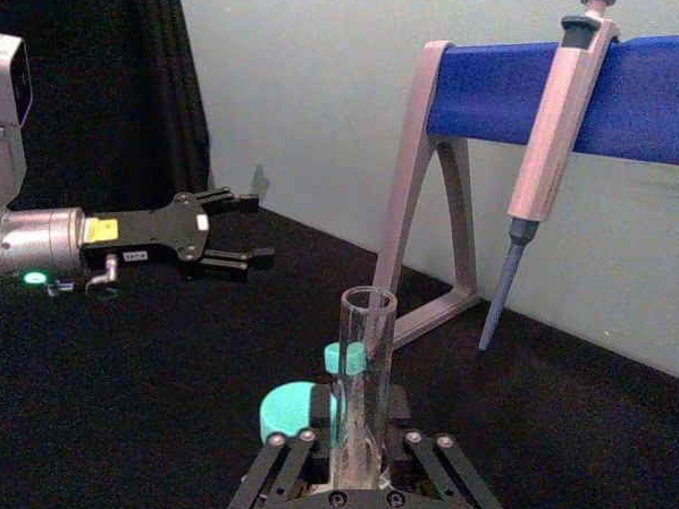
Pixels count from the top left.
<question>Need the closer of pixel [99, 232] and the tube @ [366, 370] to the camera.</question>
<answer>tube @ [366, 370]</answer>
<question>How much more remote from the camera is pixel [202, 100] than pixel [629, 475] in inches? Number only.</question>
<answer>24.5</answer>
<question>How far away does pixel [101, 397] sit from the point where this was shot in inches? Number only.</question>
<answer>14.7</answer>
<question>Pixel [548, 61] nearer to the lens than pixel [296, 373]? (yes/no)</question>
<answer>Yes.</answer>
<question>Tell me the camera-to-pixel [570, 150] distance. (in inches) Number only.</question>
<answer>10.7</answer>
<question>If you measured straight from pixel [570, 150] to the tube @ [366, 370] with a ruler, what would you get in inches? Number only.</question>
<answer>8.5</answer>
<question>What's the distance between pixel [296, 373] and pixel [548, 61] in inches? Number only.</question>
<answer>12.2</answer>
